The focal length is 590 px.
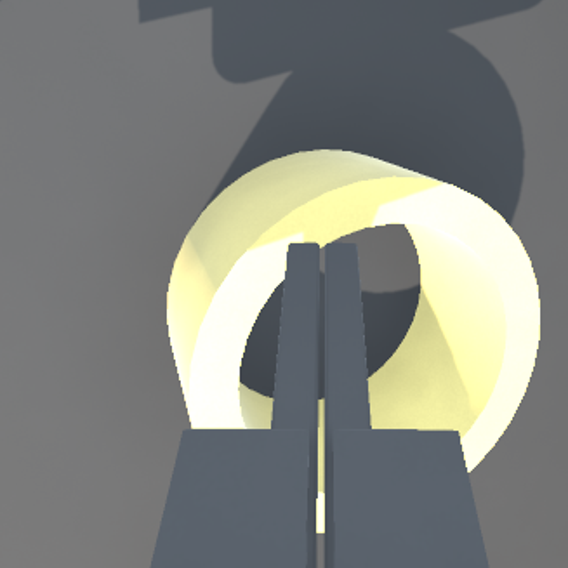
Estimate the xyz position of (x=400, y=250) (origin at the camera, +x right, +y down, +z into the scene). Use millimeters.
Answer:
(40, -12, 200)

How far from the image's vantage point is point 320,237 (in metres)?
0.136

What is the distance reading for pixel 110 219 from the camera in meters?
0.169

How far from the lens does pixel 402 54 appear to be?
176 mm

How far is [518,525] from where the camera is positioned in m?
0.264

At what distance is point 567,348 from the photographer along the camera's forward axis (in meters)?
0.238

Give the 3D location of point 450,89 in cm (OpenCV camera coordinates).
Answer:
(5.5, -6.4, 18.4)

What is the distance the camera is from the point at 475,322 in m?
0.177

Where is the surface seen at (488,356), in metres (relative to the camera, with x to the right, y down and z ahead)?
(0.060, 0.021, 0.172)

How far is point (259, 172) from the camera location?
0.556ft

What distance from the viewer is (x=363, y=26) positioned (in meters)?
0.169

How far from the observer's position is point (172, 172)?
0.555ft
